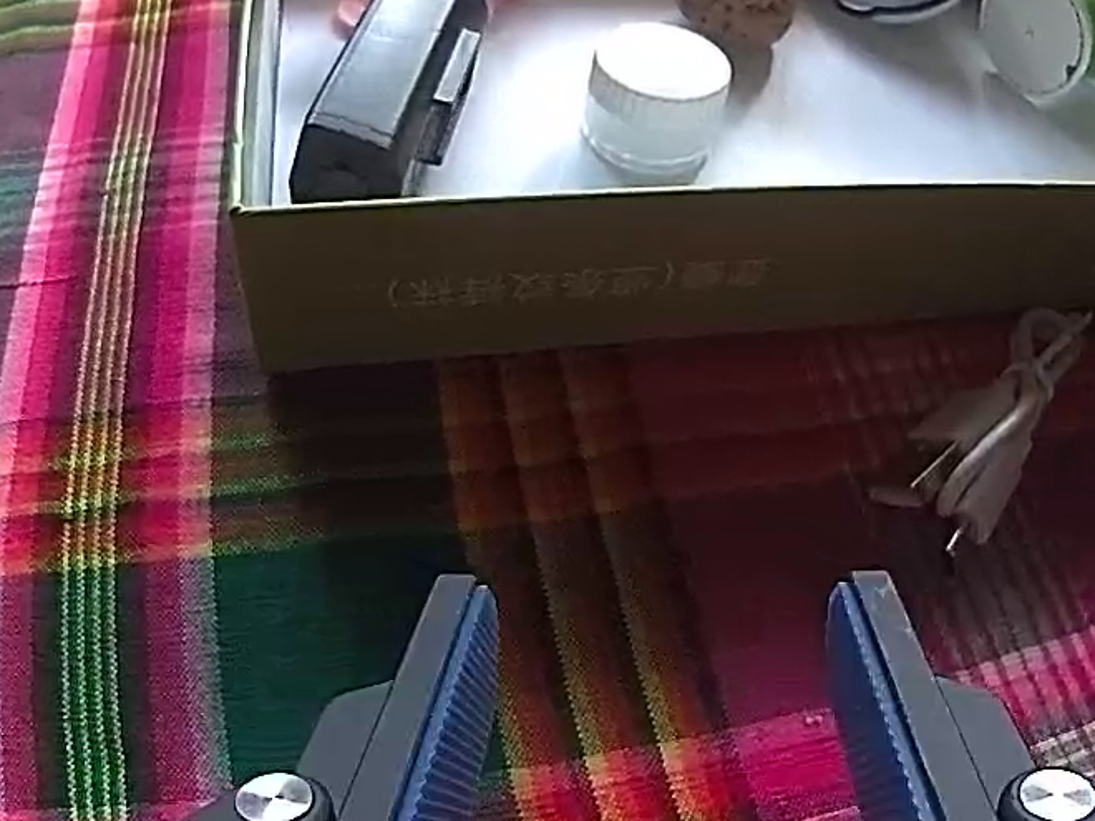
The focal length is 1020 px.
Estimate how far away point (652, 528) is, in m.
0.15
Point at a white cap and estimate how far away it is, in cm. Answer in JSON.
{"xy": [662, 85], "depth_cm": 18.6}
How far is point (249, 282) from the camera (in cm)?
13.6
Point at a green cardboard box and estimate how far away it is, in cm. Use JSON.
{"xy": [515, 251], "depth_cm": 14.4}
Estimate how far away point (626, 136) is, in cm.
19.1
